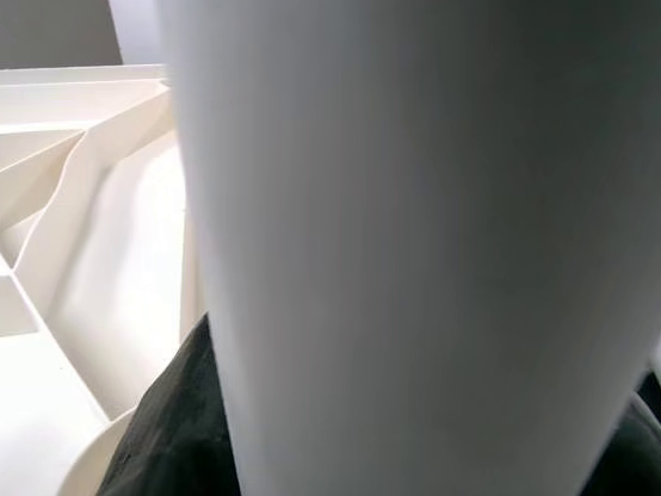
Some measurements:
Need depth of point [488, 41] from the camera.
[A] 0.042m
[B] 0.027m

A

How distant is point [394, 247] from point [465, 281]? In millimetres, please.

8mm

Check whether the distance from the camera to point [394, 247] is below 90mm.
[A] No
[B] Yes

B

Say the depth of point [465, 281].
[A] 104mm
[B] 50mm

B

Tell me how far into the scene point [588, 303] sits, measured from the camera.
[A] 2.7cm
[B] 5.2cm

B

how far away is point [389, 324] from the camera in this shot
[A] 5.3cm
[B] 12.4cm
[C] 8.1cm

A

